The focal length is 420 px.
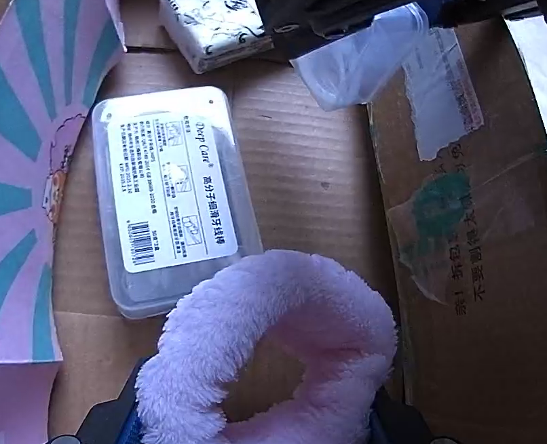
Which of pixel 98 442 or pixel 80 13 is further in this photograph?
pixel 80 13

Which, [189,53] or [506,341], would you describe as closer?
[506,341]

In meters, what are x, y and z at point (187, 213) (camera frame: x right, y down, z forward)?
(-0.031, -0.003, 0.149)

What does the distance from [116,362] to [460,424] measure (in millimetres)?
134

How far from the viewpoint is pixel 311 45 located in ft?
0.43

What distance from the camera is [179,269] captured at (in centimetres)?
14.3

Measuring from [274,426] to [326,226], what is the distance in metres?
0.11

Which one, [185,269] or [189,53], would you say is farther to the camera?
[189,53]

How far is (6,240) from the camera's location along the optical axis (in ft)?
0.37

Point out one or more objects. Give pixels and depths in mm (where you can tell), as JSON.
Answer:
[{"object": "open cardboard box", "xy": [480, 281], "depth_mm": 127}, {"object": "small patterned packet", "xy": [215, 23], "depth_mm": 186}, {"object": "fluffy pink ring", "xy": [277, 390]}, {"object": "flat labelled plastic case", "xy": [174, 207], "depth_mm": 149}]

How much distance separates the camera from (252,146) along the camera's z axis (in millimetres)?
199

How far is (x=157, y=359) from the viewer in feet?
0.30

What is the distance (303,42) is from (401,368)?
0.451 feet

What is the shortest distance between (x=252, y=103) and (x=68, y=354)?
0.477 feet

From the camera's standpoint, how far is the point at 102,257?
0.16 m

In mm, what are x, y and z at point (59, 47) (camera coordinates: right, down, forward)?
(-79, -67, 133)

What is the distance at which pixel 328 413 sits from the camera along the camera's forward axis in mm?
92

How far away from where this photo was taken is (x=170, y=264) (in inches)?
5.59
